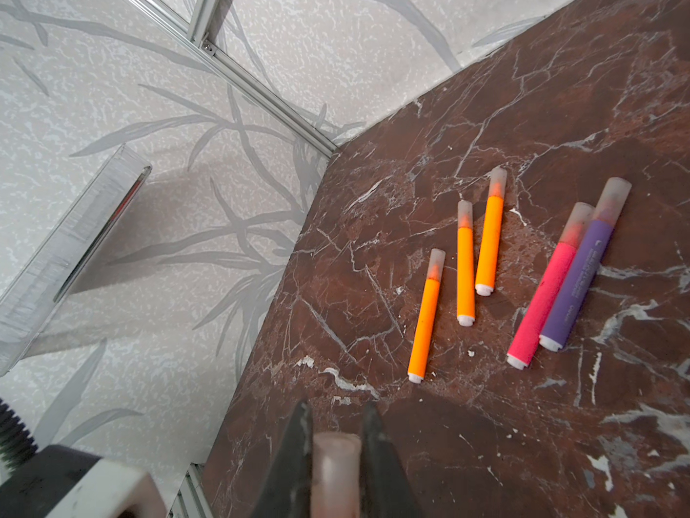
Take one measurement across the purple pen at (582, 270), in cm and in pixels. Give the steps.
Real size: about 13.4 cm
Endpoints: (548, 348), (622, 179)
Size in pixels = sqrt((622 - 548)^2 + (348 - 179)^2) = 184 px
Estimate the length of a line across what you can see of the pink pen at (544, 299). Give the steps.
Real size: about 13.4 cm
Endpoints: (515, 366), (587, 203)
Size in pixels = sqrt((587 - 515)^2 + (366 - 203)^2) = 178 px
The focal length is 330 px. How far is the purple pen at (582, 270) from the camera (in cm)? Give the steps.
Depth = focal length * real size / size in pixels = 330 * 13.4 / 184 = 24.0 cm
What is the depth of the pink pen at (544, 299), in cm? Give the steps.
Depth = focal length * real size / size in pixels = 330 * 13.4 / 178 = 24.8 cm
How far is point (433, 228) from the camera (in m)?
0.413
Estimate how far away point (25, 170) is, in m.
0.567
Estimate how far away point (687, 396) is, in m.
0.183
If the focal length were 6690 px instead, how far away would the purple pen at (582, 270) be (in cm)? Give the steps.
Depth = focal length * real size / size in pixels = 6690 * 13.4 / 184 = 487.2 cm
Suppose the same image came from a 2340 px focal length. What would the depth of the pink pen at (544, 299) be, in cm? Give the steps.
Depth = focal length * real size / size in pixels = 2340 * 13.4 / 178 = 176.2 cm
